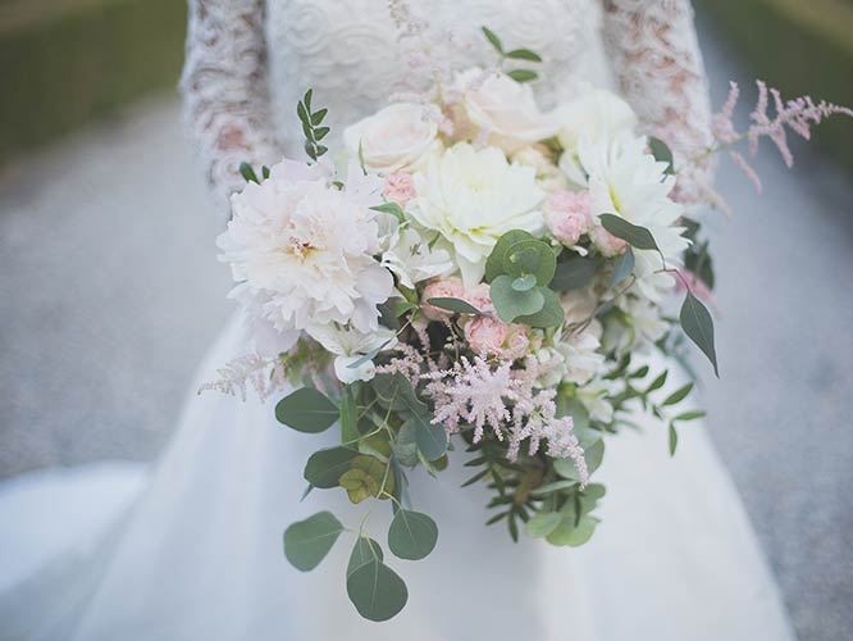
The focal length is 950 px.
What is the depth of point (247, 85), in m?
0.89
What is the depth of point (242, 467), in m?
0.93
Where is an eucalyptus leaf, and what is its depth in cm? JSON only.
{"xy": [698, 327], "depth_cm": 65.8}
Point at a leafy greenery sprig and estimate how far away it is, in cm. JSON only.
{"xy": [512, 57], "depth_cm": 73.9}
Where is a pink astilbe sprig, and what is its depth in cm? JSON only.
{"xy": [503, 408], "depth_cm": 60.6}
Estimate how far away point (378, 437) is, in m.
0.66
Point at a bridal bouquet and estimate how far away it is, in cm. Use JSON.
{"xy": [473, 301], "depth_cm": 64.2}
